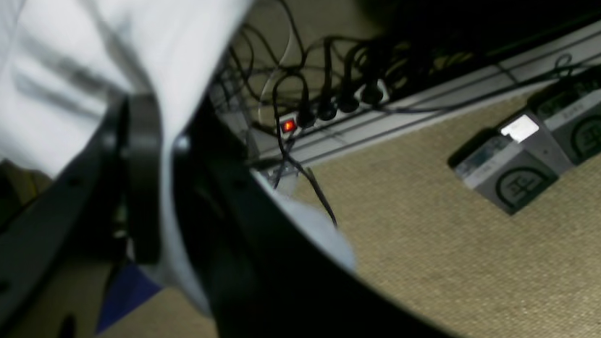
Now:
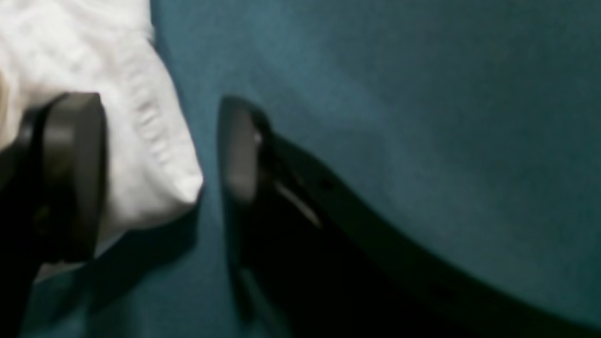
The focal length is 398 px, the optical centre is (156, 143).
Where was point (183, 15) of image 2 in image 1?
out of view
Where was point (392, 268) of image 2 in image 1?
on the gripper
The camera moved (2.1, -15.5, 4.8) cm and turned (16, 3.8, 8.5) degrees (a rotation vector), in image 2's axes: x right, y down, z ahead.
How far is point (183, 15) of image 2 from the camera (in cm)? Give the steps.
Match in image 1: out of view, so can't triangulate
Estimated depth ≈ 12.9 cm
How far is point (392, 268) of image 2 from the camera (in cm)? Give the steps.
Match in image 1: it moves with the camera, so can't triangulate
Estimated depth ≈ 5.6 cm
